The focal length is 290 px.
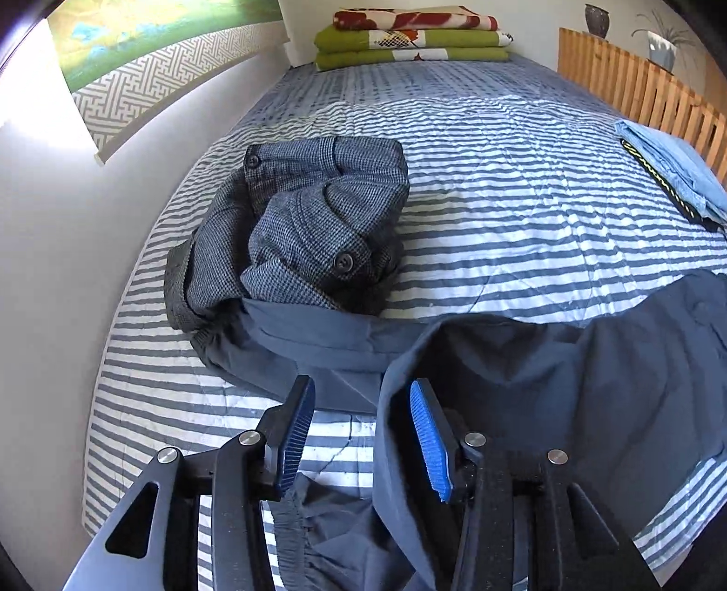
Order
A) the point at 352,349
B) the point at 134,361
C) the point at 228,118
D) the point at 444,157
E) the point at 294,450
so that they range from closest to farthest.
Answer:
the point at 294,450, the point at 352,349, the point at 134,361, the point at 444,157, the point at 228,118

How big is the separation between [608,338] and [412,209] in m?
0.257

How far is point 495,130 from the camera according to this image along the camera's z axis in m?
0.425

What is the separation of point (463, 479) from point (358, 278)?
19.4 cm

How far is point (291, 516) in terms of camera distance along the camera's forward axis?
16.6cm

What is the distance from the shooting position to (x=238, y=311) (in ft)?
0.813

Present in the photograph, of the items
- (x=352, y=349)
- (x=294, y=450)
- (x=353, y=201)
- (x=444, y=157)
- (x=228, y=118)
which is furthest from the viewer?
(x=228, y=118)

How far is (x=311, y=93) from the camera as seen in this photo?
0.776 m

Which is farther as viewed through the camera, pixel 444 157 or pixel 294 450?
pixel 444 157

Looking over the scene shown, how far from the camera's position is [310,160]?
26.8 centimetres

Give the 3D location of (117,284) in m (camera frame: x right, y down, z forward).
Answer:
(-0.435, -0.025, 0.368)

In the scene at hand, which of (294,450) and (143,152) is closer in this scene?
(294,450)

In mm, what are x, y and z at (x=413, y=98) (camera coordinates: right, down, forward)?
(121, -481, 571)

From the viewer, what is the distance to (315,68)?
110.8 cm

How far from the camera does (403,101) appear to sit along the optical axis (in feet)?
1.816

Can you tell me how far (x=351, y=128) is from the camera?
498mm

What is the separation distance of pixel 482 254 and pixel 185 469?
11.68 inches

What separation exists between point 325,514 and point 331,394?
9.5 centimetres

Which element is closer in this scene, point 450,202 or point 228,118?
point 450,202

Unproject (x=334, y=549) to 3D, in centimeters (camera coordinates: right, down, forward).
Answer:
(-2.1, 18.2, 14.5)

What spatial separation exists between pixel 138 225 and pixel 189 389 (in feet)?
1.248

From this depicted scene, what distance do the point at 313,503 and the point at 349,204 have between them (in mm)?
240

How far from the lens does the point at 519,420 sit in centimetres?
16.7
